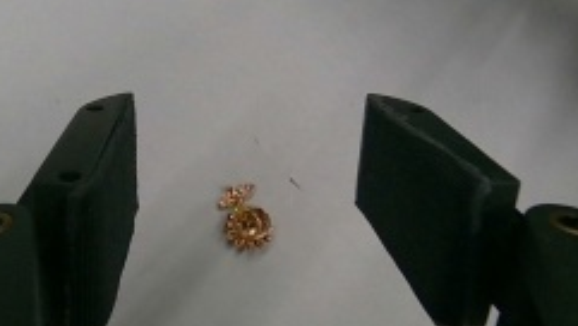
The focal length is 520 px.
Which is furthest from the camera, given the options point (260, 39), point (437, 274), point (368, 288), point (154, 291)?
point (260, 39)

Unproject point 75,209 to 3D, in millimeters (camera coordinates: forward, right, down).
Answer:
(69, -29, 7)

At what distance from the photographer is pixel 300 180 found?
0.173 m

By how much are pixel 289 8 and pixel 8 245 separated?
0.535ft

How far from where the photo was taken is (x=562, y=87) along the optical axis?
24.6cm

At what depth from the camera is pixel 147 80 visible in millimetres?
166

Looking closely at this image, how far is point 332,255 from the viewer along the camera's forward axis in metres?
0.166

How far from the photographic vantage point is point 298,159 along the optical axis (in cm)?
17.6

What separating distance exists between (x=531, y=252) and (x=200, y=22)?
0.464 feet

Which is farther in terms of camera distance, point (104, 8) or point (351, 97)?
point (351, 97)

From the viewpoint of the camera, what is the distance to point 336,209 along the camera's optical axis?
0.174 m

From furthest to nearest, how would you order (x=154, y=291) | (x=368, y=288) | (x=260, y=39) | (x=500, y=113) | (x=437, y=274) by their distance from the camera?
(x=500, y=113) > (x=260, y=39) > (x=368, y=288) > (x=154, y=291) > (x=437, y=274)

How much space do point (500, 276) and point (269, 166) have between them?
98mm

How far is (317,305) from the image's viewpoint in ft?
0.516

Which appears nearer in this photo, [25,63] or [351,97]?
[25,63]

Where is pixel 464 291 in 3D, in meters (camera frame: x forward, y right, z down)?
(0.082, 0.025, 0.019)

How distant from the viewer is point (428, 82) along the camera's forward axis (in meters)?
0.215

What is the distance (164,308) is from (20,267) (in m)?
0.085

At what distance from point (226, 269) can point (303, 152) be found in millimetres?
49

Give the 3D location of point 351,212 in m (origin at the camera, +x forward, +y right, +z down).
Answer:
(0.176, 0.019, 0.016)

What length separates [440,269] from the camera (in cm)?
8.5

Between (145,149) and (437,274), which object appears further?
(145,149)
